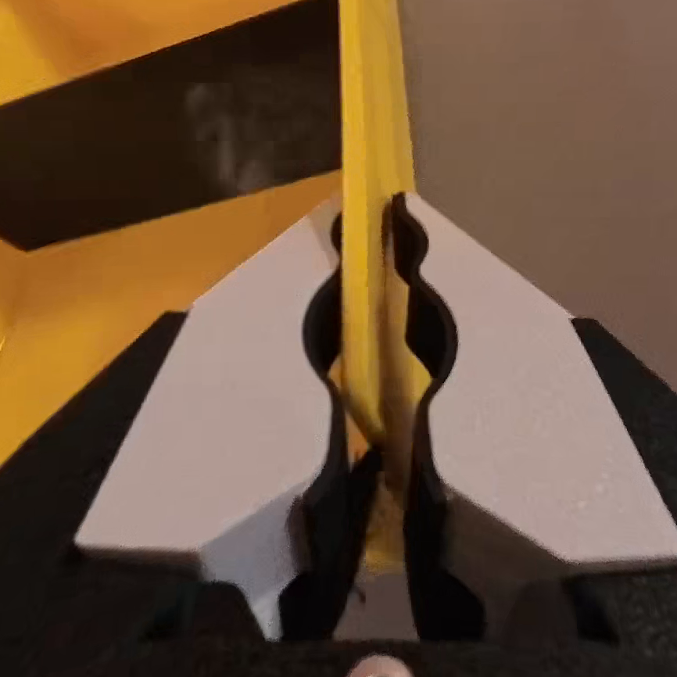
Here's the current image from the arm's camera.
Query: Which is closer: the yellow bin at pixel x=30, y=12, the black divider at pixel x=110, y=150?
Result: The black divider is closest.
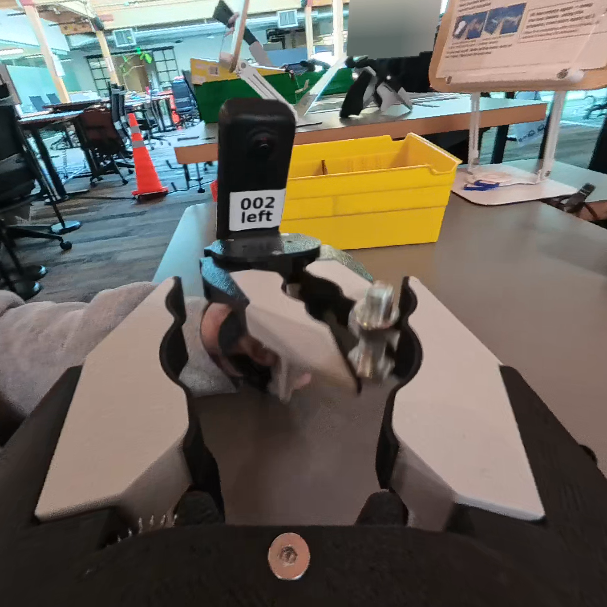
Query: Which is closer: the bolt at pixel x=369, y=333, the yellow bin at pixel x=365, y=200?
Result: The bolt is closest.
